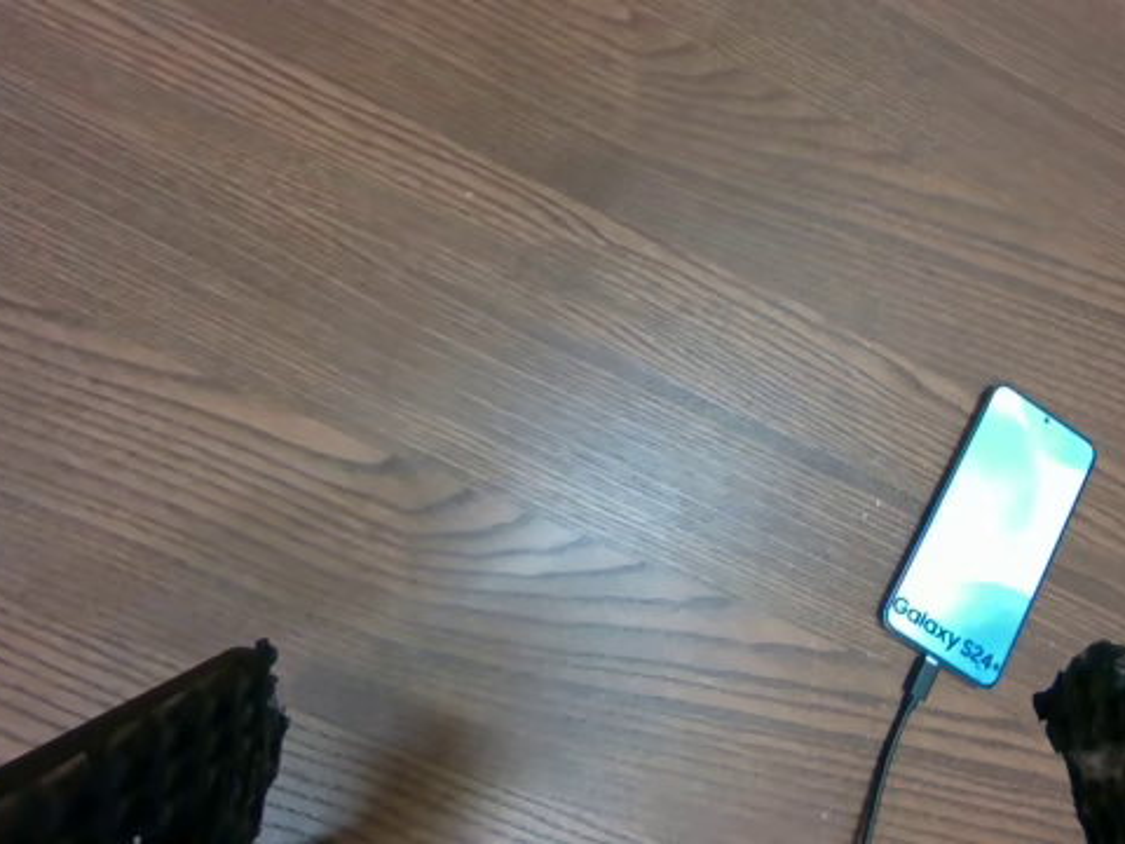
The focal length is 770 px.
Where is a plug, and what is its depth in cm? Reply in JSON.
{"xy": [919, 690], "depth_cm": 40.0}
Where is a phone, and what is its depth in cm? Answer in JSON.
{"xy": [990, 538], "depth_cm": 41.9}
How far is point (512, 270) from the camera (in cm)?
39.5
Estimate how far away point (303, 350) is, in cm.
36.8
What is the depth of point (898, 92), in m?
0.464
